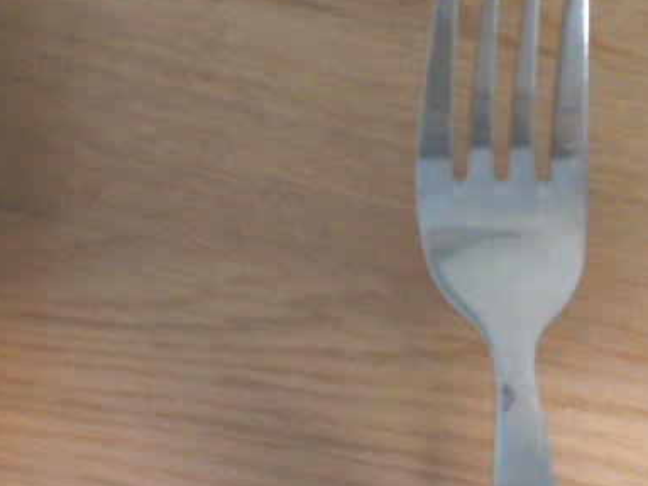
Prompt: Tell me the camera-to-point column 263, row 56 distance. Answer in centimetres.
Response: 18.2 cm

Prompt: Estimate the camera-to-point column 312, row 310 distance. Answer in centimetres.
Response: 17.2 cm

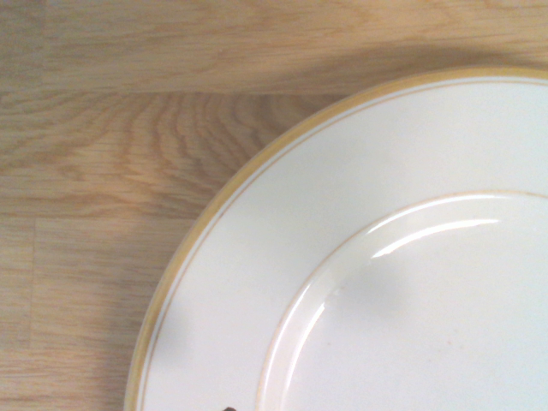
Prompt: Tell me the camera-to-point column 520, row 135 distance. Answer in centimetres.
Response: 17.3 cm

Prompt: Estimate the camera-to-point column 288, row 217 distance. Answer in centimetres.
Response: 17.6 cm

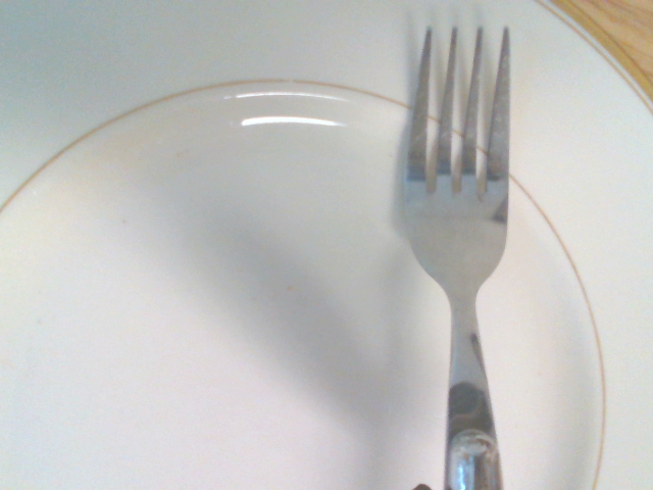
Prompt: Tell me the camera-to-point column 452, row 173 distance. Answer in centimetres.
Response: 15.8 cm

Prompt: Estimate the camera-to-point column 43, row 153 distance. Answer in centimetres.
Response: 14.7 cm

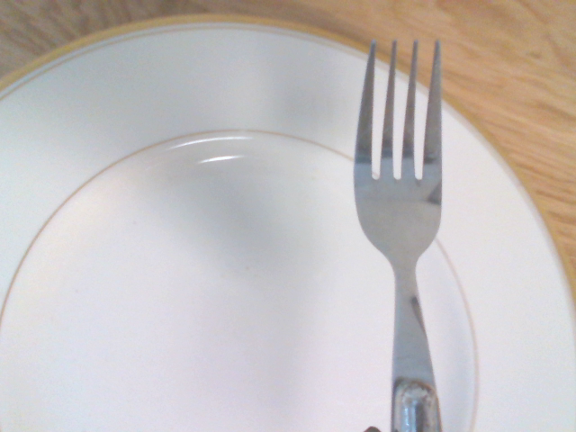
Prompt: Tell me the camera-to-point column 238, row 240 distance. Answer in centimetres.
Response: 20.4 cm

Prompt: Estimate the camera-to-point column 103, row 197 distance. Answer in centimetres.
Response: 19.8 cm

